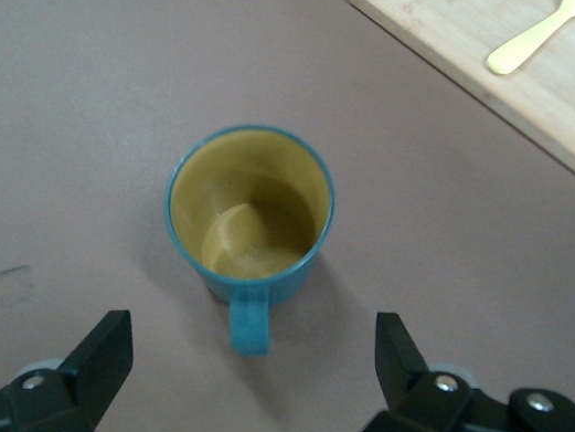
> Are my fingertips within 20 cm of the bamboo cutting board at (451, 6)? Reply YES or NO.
NO.
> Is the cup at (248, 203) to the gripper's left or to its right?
Left.
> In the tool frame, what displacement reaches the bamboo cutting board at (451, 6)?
16.3 cm to the right / 19.4 cm up / 23.4 cm forward.
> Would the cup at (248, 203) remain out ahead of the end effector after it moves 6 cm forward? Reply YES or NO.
YES.
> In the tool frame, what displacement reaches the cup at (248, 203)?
1.2 cm to the left / 3.0 cm up / 14.4 cm forward.
